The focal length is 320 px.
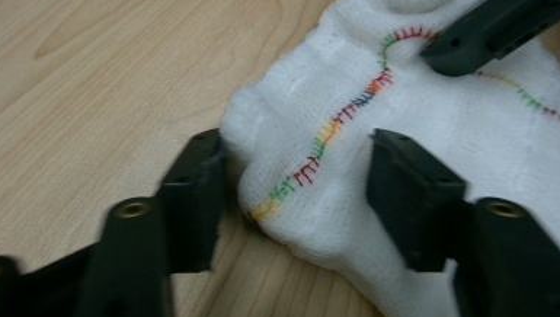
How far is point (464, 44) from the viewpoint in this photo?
109mm

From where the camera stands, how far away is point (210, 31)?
134 mm

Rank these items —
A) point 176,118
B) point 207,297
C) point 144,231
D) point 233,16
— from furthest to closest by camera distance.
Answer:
point 233,16 → point 176,118 → point 207,297 → point 144,231

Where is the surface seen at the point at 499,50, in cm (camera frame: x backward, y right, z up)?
(-10.7, 7.4, 3.7)

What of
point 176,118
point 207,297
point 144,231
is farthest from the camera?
point 176,118

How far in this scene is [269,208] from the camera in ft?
0.280

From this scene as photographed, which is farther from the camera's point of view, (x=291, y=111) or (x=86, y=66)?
(x=86, y=66)

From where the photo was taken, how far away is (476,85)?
4.28 inches

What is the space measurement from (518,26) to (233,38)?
102mm

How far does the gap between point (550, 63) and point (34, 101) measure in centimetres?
19.0

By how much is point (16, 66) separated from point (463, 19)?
0.164 m

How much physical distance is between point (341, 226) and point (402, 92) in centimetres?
5.3

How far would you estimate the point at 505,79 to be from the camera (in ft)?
0.362

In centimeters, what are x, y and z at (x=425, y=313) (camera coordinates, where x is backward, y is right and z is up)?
(-8.1, 3.7, -4.0)

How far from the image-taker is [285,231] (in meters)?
0.085

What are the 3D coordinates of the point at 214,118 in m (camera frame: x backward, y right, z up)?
(-0.118, -0.025, 0.015)

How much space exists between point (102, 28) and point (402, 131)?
0.125m

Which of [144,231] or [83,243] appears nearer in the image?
[144,231]

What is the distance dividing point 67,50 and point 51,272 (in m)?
0.100

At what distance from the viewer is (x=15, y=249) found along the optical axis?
0.094 m

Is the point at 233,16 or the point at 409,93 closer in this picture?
the point at 409,93

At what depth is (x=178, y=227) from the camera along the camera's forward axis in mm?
70

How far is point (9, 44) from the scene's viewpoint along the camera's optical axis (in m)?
0.122
